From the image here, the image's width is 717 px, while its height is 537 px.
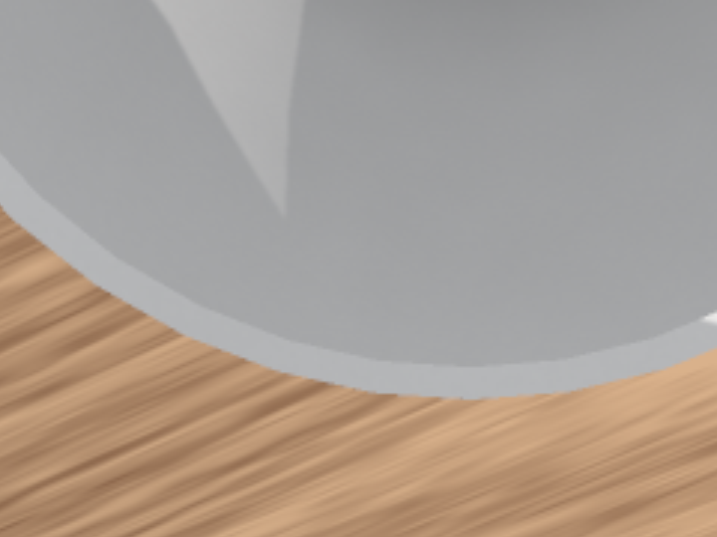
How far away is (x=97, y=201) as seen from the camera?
11.9 cm

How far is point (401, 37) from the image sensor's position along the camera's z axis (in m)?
0.163

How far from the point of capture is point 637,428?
217mm

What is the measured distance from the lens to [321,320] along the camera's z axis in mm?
121

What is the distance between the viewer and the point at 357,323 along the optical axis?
12.2 cm

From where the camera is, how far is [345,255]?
12.9 centimetres

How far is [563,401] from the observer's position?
21.6cm
